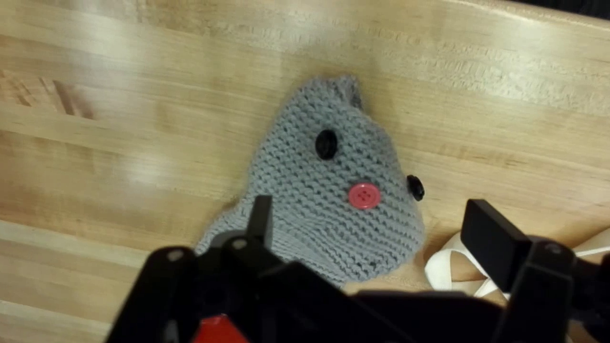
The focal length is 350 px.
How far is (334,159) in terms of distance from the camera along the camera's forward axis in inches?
8.24

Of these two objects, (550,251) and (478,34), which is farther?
(478,34)

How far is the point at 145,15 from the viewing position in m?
0.23

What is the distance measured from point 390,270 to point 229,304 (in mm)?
167

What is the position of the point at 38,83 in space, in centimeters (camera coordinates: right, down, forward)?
(-19.9, -6.6, 26.0)

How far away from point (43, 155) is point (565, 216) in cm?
42.1

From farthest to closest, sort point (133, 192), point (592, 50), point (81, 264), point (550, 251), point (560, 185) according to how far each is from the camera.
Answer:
point (81, 264)
point (133, 192)
point (560, 185)
point (592, 50)
point (550, 251)

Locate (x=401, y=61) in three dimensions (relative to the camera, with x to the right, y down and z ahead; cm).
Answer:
(6.1, -7.0, 22.2)

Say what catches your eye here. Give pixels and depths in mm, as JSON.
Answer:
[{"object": "bench", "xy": [157, 142], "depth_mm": 274}]

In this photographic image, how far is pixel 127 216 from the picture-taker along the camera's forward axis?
0.32 meters

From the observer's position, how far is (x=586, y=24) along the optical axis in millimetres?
200

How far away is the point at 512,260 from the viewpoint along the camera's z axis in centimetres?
12.6

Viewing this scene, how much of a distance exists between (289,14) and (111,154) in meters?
0.18

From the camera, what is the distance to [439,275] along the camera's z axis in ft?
0.95

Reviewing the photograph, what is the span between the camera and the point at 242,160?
0.897 ft

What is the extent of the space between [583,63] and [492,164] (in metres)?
0.08

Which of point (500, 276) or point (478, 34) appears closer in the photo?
point (500, 276)

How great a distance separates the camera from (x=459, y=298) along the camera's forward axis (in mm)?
93
